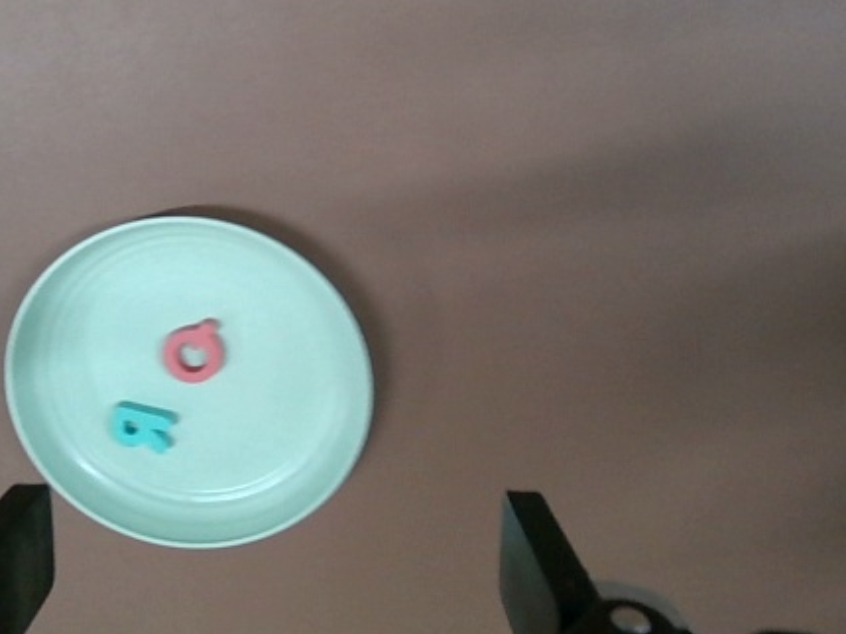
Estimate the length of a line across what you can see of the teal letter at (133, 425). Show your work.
Actual size ~ 3.6 cm
Opposite edges: (110, 420), (171, 433)
Size in the image = sqrt((171 - 110)**2 + (433 - 420)**2) = 62 px
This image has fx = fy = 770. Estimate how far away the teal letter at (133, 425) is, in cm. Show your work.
Distance = focal length * actual size / size in the image = 770 * 3.6 / 62 = 44.7 cm
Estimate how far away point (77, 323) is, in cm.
42.7
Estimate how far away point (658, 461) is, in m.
0.45
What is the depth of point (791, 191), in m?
0.41
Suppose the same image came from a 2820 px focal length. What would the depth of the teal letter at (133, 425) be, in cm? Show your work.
Distance = focal length * actual size / size in the image = 2820 * 3.6 / 62 = 163.7 cm
